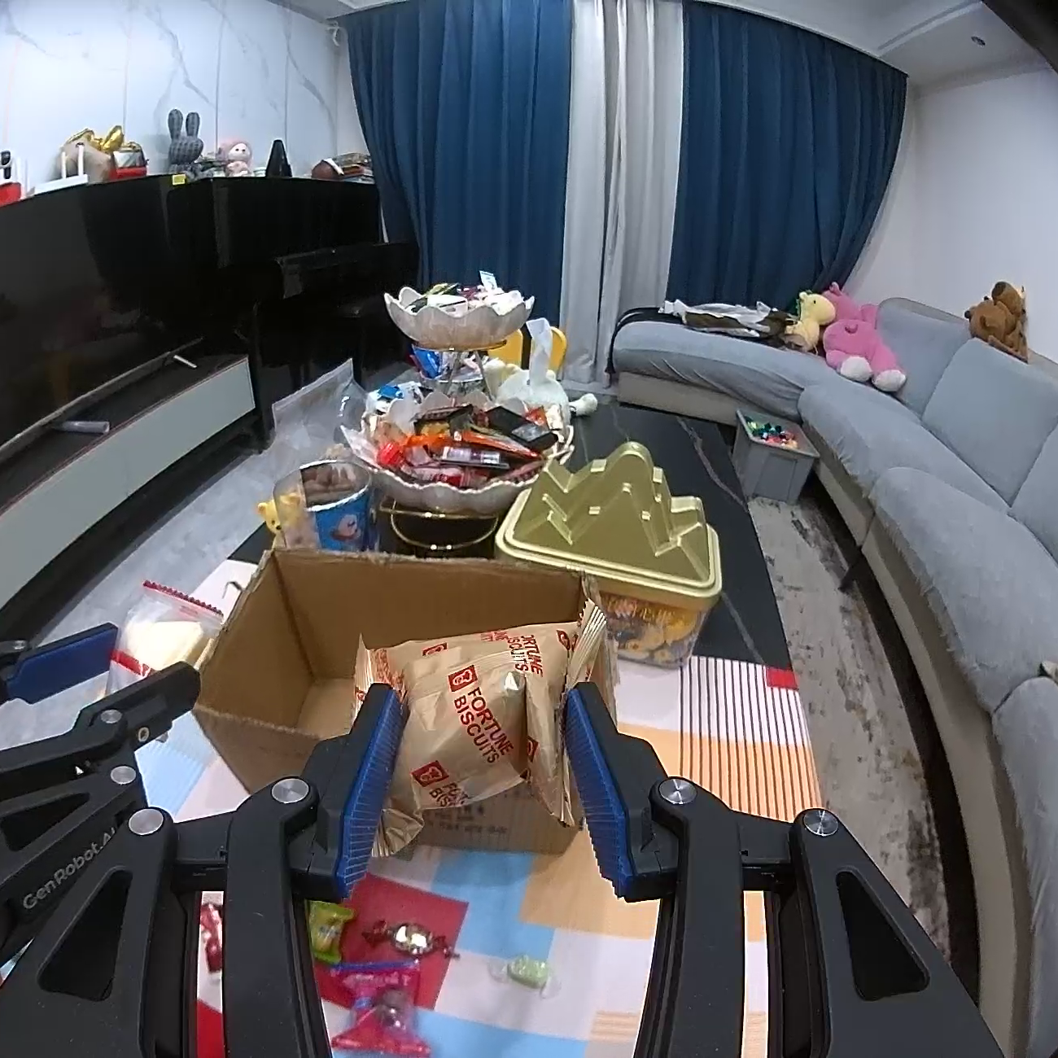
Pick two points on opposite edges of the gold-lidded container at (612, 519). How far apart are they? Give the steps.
Real size ≈ 19.2 cm
Edges: (540, 474), (707, 614)
Size in pixels = √((707 − 540)² + (614 − 474)²) = 218 px
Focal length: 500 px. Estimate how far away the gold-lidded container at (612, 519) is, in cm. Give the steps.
Distance from the camera = focal length × real size / size in pixels = 500 × 19.2 / 218 = 44.0 cm
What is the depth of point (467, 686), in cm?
11.3
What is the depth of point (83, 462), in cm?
98.9
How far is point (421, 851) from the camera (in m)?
0.32
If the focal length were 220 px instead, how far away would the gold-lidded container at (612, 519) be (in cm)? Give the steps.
Distance from the camera = focal length × real size / size in pixels = 220 × 19.2 / 218 = 19.4 cm
